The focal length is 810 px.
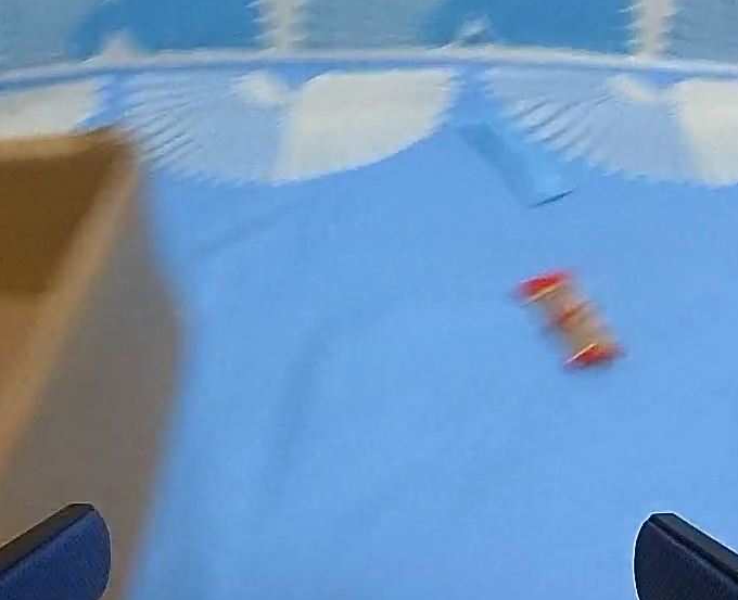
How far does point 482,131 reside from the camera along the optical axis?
0.578 metres

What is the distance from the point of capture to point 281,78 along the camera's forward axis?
64.7cm

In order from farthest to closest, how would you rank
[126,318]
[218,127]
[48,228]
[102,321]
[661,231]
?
[218,127]
[661,231]
[48,228]
[126,318]
[102,321]

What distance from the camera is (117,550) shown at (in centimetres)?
31.8

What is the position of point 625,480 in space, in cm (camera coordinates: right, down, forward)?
(11.6, 8.1, 34.8)

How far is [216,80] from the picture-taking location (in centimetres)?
65.1

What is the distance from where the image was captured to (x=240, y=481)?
0.368m

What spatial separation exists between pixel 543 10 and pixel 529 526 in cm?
43.9

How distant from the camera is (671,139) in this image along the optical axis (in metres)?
0.556

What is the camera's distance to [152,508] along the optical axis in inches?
14.06

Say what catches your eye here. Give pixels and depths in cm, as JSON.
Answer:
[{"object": "blue strip", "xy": [516, 167], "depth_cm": 54.2}]

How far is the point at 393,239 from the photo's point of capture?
0.495 meters

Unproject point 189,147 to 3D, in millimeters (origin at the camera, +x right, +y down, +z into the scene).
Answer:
(-136, -116, 600)

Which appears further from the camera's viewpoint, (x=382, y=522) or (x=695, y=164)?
(x=695, y=164)

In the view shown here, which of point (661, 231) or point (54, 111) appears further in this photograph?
point (54, 111)

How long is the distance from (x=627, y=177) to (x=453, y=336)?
0.629 ft

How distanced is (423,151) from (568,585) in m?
0.341

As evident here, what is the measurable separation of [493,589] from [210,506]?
5.23 inches
